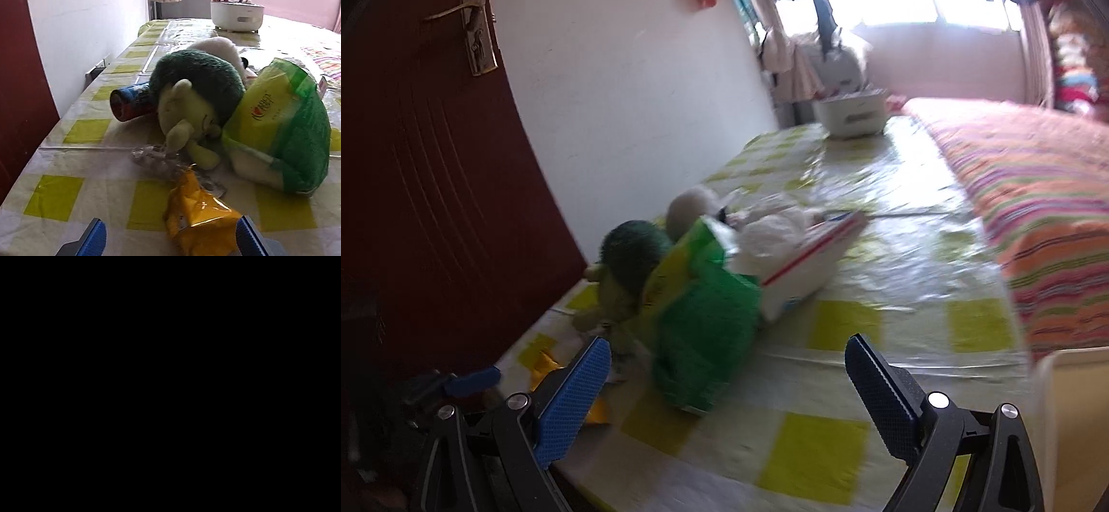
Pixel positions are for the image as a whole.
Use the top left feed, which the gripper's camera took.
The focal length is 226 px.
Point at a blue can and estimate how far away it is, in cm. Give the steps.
Position in the image: (131, 101)
Opposite edges: (127, 86), (134, 118)
Size in the image = sqrt((134 - 127)**2 + (118 - 86)**2) = 33 px
Real size ~ 4.0 cm
Depth = focal length * real size / size in the image = 226 * 4.0 / 33 = 27.4 cm
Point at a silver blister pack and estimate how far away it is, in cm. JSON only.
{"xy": [156, 161], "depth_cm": 20.8}
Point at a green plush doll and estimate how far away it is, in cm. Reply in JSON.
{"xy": [193, 95], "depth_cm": 20.4}
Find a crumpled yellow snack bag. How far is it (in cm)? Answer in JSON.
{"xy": [201, 227], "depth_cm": 12.8}
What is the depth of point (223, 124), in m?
0.219
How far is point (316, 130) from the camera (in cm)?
17.7
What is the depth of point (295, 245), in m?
0.155
